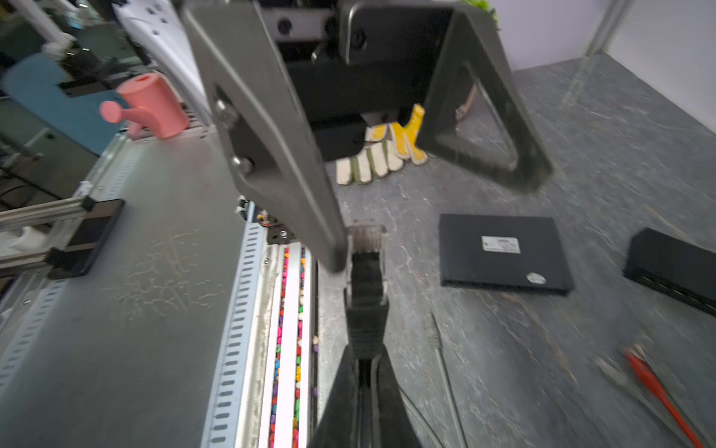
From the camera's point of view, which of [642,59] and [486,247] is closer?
[486,247]

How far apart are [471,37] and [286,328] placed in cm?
37.4

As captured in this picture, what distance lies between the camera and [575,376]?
284mm

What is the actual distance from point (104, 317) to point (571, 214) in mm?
766

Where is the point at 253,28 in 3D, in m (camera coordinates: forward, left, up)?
(0.076, 0.033, 0.053)

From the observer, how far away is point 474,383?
0.964 feet

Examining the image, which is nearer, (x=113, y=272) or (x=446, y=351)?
(x=446, y=351)

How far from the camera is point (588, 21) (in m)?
0.595

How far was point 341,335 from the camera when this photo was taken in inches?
13.55

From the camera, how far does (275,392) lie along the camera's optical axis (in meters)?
0.322

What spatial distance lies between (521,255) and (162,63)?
0.543 metres

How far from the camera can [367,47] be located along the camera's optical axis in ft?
0.358

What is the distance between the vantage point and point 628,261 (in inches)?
13.16

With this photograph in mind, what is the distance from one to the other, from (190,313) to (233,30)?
17.35 inches

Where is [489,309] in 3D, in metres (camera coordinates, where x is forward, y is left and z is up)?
(0.335, -0.169, -0.118)

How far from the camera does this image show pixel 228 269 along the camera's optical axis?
0.428 meters

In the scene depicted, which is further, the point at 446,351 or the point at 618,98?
the point at 618,98

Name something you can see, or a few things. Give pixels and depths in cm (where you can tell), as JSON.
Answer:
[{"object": "switch", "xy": [674, 267]}, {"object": "plug", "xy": [366, 271]}, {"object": "tabletop", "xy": [504, 368], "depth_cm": 29.7}]
